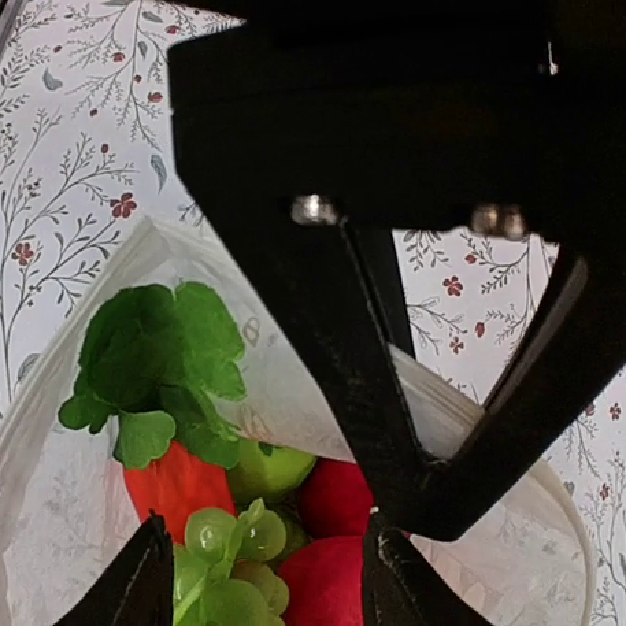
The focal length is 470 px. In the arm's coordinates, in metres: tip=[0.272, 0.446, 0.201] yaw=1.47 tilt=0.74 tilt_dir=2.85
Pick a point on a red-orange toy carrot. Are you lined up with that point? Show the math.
Red-orange toy carrot: pixel (173, 486)
Going straight down, the gripper lands at: (231, 491)
Gap right in the picture ≈ -0.021 m
Gap up in the picture ≈ 0.003 m
Picture right, in the arm's axes = (cos(yaw), sin(yaw)) = (cos(1.47), sin(1.47)) = (0.101, 0.995)
Picture up, in the arm's axes = (-sin(yaw), cos(yaw)) = (-0.995, 0.101)
Move = gap right × picture right + gap up × picture up = -0.021 × (0.101, 0.995) + 0.003 × (-0.995, 0.101) = (-0.005, -0.021) m
New position = tip + move = (0.272, 0.446) + (-0.005, -0.021) = (0.267, 0.425) m
Distance to move = √((-0.005)² + (-0.021)²) = 0.022 m
Lined up (within 0.02 m)? 0.022 ≥ 0.02, so no
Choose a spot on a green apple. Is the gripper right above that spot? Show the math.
Green apple: pixel (271, 469)
Going straight down, the gripper lands at: (231, 491)
Gap right in the picture ≈ 0.022 m
Gap up in the picture ≈ 0.005 m
Picture right, in the arm's axes = (cos(yaw), sin(yaw)) = (cos(1.47), sin(1.47)) = (0.101, 0.995)
Picture up, in the arm's axes = (-sin(yaw), cos(yaw)) = (-0.995, 0.101)
Move = gap right × picture right + gap up × picture up = 0.022 × (0.101, 0.995) + 0.005 × (-0.995, 0.101) = (-0.003, 0.022) m
New position = tip + move = (0.272, 0.446) + (-0.003, 0.022) = (0.269, 0.468) m
Distance to move = √((-0.003)² + 0.022²) = 0.022 m
Lined up (within 0.02 m)? 0.022 ≥ 0.02, so no
